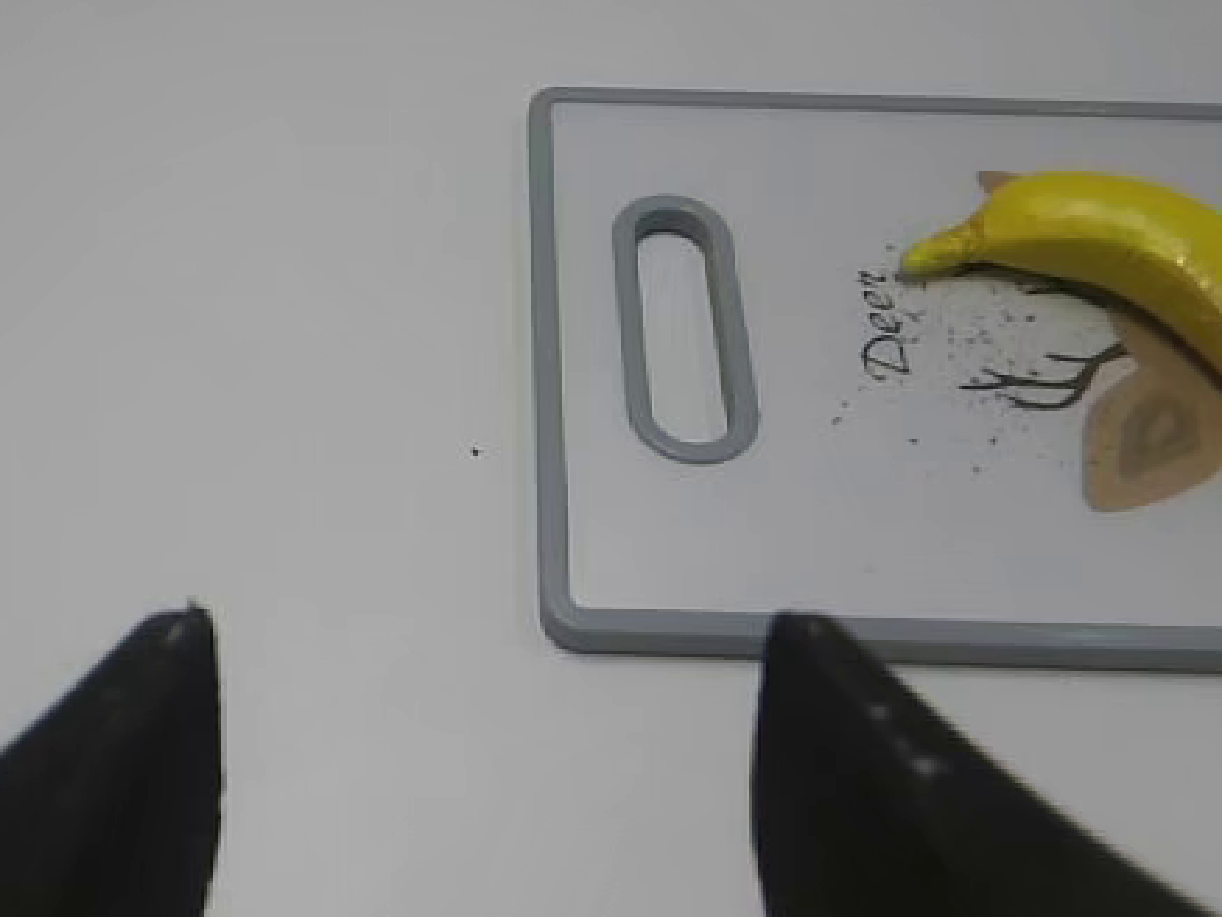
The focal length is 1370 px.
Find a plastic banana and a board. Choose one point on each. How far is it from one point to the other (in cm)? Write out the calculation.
Plastic banana: at (1131, 239), depth ≈ 43.2 cm
Board: at (980, 465), depth ≈ 40.9 cm
Offset across the image ≈ 8.8 cm
Depth offset = 43.2 − 40.9 = 2.3 cm
Straight-line distance = √(offset across the image² + depth offset²) = √(8.8² + 2.3²) = 9.1 cm
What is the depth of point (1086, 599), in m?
0.38
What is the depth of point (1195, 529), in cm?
39.8
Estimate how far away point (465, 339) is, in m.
0.44
